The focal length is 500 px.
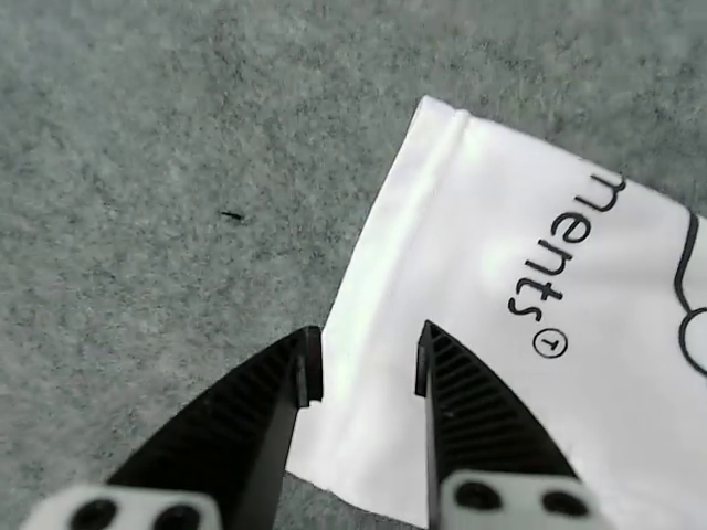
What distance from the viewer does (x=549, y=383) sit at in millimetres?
182

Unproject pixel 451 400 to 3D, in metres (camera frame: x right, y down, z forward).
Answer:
(0.022, 0.028, 0.100)

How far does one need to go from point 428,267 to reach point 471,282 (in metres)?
0.016

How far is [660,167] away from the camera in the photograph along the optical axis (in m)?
0.175

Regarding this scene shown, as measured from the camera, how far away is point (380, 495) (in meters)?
0.188

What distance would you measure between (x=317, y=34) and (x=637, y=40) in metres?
0.110

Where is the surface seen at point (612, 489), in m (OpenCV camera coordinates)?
(0.101, 0.085, 0.186)

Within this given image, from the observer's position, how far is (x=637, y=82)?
6.81 inches

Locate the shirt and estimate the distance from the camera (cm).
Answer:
[519,276], 17.9 cm

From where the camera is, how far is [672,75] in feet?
0.566

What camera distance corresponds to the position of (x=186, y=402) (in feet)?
0.611

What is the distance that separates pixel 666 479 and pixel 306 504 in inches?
5.28

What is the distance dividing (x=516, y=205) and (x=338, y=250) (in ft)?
0.211

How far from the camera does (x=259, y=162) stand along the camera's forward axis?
17.7 cm

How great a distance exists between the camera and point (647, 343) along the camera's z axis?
0.180 metres
